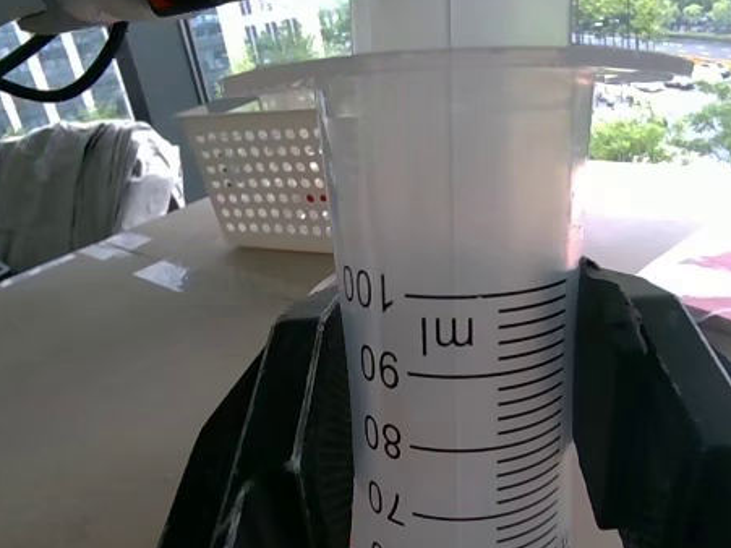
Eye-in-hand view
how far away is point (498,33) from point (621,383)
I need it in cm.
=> 4.3 centimeters
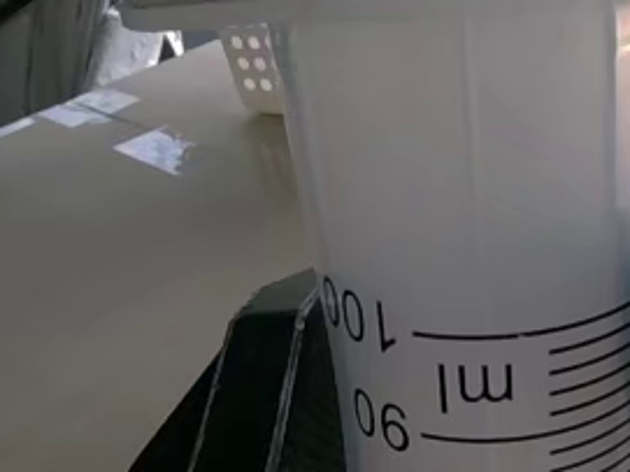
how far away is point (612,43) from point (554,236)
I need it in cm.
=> 1.6 centimeters
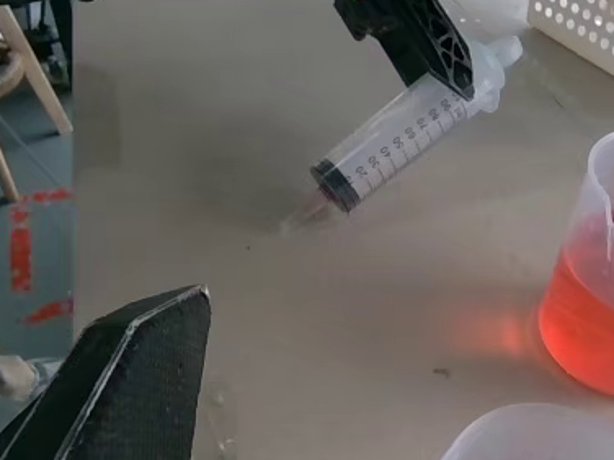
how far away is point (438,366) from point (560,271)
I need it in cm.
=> 7.0 centimeters
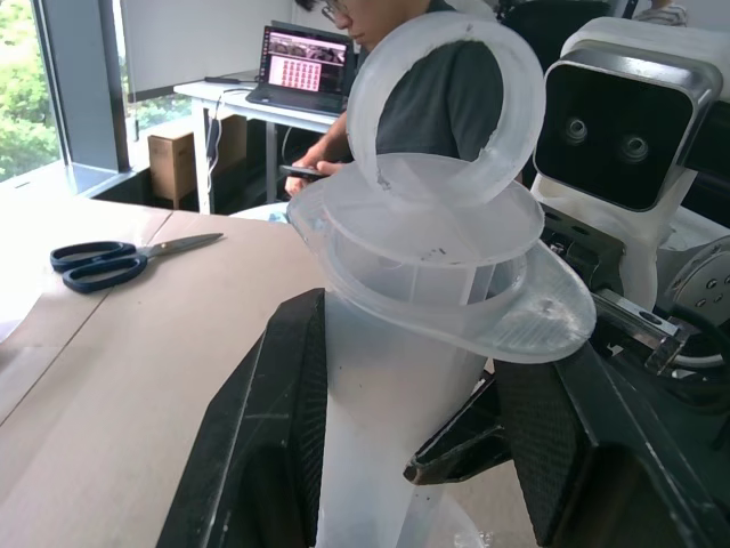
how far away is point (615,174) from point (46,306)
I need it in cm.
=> 40.7 centimeters
